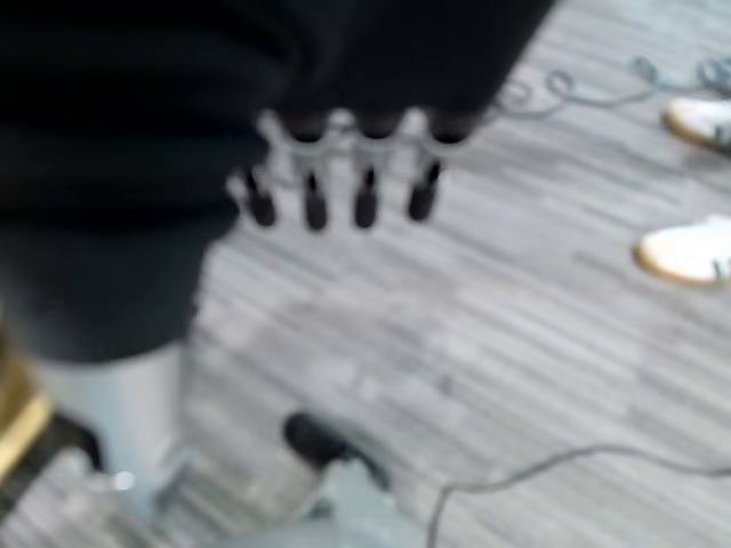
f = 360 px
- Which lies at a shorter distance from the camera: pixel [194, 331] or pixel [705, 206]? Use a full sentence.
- The nearer to the camera, of pixel [194, 331] and pixel [705, 206], is pixel [194, 331].
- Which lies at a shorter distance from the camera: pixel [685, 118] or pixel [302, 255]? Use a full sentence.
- The nearer to the camera, of pixel [685, 118] and pixel [302, 255], is pixel [302, 255].
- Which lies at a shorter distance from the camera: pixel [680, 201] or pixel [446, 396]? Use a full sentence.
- The nearer to the camera, of pixel [680, 201] and pixel [446, 396], is pixel [446, 396].
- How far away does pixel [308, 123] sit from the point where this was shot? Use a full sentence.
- The distance between the camera and pixel [308, 123] comes out to 11.7 cm.
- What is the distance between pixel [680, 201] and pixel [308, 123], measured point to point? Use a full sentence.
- Measured in 3D, the distance from pixel [680, 201] to pixel [308, 123] is 104.2 cm.
